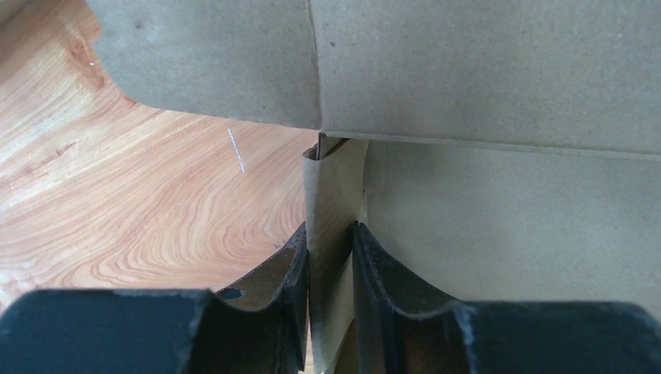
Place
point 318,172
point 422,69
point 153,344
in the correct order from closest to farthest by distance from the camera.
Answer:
point 153,344 < point 422,69 < point 318,172

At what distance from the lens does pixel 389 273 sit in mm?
90

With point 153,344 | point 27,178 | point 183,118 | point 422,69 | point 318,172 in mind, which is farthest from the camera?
point 27,178

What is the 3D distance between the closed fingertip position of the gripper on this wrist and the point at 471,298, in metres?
0.072

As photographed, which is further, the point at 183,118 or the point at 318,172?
the point at 183,118

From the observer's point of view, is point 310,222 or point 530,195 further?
point 530,195

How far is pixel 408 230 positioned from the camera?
0.501 ft

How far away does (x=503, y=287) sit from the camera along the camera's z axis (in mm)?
148

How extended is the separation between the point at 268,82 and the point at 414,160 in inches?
2.94

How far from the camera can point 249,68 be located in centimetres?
8.5

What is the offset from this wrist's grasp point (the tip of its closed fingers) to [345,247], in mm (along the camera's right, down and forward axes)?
(5, 5, -19)

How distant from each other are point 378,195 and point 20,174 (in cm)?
24.7

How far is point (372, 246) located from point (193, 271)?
0.470ft

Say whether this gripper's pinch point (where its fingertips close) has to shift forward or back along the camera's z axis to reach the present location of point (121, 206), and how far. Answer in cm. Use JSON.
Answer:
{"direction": "forward", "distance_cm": 5.8}

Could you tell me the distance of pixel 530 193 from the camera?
0.429 ft

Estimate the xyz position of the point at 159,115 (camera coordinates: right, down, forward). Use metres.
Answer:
(-0.092, -0.039, 0.173)

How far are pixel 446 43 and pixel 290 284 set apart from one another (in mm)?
65

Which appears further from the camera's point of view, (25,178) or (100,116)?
(25,178)

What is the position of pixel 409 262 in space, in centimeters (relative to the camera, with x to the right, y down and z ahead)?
(3.4, 3.4, 15.9)

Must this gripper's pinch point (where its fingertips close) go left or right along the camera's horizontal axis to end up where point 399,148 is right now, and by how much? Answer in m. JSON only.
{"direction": "right", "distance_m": 0.028}

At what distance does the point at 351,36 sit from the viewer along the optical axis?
0.250 ft

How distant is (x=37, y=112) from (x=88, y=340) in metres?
0.239

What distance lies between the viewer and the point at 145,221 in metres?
0.206

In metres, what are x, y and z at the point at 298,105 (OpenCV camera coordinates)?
(-0.010, -0.022, 0.089)

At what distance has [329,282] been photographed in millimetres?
120

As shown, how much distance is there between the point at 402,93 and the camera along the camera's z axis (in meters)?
0.081

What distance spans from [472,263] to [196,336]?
14.0 centimetres
